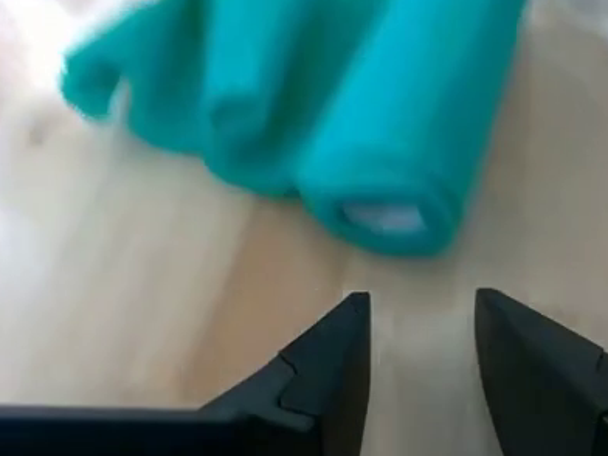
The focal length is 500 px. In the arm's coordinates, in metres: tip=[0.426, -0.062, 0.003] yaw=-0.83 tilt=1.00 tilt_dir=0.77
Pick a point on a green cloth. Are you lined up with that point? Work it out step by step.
Green cloth: pixel (317, 82)
Going straight down, the gripper lands at: (417, 335)
Error right in the image ≈ -0.025 m
Error up in the image ≈ 0.073 m
Image right, in the arm's axes = (cos(yaw), sin(yaw)) = (cos(-0.83), sin(-0.83)) = (0.675, -0.738)
Image up, in the arm's axes = (-sin(yaw), cos(yaw)) = (0.738, 0.675)
Move = error right × image right + error up × image up = -0.025 × (0.675, -0.738) + 0.073 × (0.738, 0.675) = (0.037, 0.068) m
Goal = tip + move = (0.426, -0.062) + (0.037, 0.068) = (0.463, 0.006) m
Distance to move = √(0.037² + 0.068²) = 0.077 m
Lined up (within 0.02 m)? 0.077 ≥ 0.02, so no
